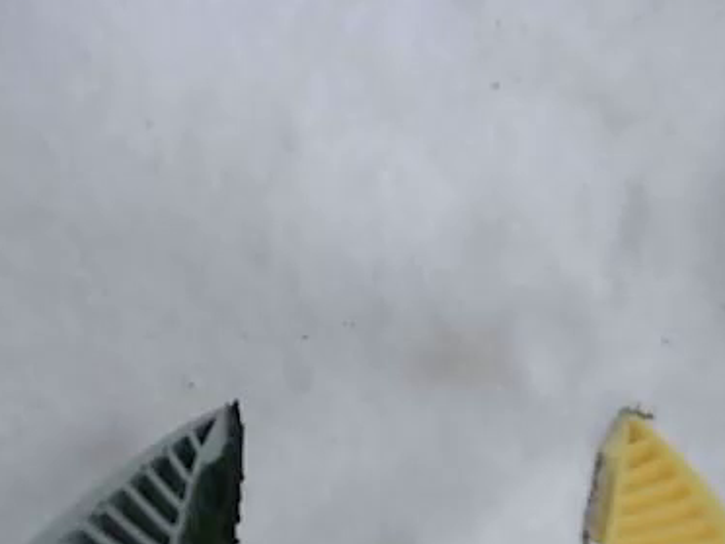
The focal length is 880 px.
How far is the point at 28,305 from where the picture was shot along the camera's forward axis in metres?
0.151

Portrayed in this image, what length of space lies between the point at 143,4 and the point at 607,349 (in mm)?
101

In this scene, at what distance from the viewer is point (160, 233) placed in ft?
0.501

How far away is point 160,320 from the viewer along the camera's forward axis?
0.153 meters

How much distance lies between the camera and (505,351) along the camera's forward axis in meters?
0.156

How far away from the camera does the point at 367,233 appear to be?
0.511 ft

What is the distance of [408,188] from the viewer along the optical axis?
156 mm

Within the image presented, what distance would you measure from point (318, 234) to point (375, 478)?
0.145 feet

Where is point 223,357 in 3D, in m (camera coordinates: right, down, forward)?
(-0.025, 0.015, 0.154)

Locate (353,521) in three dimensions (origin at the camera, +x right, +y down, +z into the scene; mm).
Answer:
(-2, 44, 154)

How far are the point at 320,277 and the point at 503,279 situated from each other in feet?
0.106

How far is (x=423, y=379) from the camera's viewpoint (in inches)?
6.11

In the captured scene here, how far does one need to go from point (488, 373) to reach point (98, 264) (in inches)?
2.80

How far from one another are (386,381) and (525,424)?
0.99 inches

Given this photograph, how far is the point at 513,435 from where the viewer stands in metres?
0.154

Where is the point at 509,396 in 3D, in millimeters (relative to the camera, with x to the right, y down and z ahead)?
(26, 22, 155)

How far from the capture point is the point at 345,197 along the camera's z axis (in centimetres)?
15.5

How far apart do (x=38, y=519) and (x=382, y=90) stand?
0.096 metres
